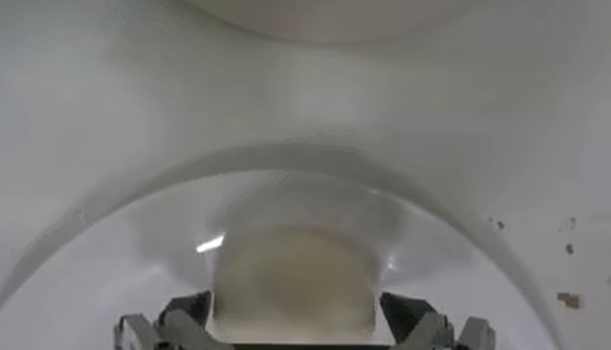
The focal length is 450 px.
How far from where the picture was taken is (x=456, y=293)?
9.50 inches

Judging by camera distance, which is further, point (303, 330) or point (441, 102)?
point (441, 102)

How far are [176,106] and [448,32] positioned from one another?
6.83 inches

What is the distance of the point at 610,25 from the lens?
310mm

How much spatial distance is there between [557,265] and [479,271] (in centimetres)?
6.6

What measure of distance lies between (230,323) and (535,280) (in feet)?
0.581

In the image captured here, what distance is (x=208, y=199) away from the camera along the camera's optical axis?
0.733 ft

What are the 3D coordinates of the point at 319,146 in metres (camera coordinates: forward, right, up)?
(0.264, 0.008, 0.017)

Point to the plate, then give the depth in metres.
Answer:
(67, 284), 0.208 metres

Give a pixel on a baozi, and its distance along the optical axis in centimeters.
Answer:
(298, 277), 23.2 centimeters

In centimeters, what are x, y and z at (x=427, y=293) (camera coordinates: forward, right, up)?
(24.3, 6.5, -6.3)

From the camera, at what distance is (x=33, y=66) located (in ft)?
0.816

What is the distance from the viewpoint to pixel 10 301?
0.650 ft

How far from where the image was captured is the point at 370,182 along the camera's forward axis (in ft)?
0.866

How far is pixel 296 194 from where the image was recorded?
0.232 m

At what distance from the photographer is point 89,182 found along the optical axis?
0.787ft

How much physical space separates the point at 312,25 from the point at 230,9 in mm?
50

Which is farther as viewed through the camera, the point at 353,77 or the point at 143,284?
the point at 353,77

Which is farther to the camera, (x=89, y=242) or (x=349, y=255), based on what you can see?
(x=349, y=255)
